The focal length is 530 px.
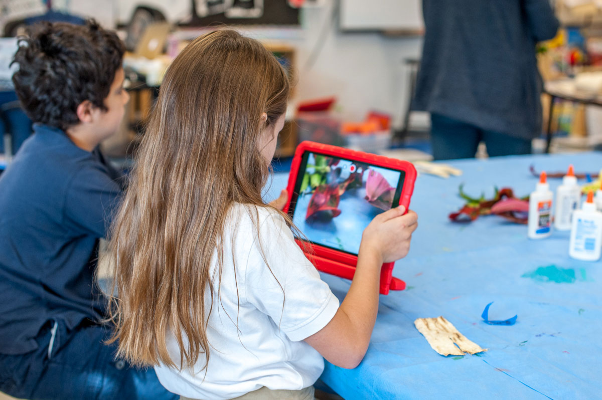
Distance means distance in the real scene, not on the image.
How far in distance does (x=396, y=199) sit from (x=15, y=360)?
2.45ft

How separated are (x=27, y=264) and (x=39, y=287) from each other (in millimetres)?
50

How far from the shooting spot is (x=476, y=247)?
1170 millimetres

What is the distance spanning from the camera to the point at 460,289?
974mm

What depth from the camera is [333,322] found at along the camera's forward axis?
73 cm

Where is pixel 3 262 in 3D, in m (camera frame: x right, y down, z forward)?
(-0.57, 0.12, 1.02)

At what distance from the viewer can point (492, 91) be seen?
202 centimetres

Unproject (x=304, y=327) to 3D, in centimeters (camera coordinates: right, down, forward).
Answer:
(1, 17, 72)

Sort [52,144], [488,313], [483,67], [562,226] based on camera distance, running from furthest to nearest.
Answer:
[483,67] > [562,226] > [52,144] > [488,313]

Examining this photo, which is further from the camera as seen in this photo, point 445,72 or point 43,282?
point 445,72

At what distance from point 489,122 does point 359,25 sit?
2.96m

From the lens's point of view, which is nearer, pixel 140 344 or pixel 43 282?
pixel 140 344

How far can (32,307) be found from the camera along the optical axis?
3.30ft

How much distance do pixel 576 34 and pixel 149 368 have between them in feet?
19.1

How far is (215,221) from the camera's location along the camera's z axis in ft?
2.34

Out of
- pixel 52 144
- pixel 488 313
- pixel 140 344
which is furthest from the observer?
pixel 52 144

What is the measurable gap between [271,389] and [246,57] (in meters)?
0.48

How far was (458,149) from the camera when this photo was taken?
84.7 inches

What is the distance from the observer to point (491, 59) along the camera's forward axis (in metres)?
1.99

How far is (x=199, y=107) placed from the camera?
73 centimetres

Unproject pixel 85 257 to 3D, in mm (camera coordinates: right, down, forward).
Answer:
(-436, 116, 1072)

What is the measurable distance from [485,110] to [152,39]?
2.25 metres

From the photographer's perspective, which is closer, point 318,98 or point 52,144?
point 52,144
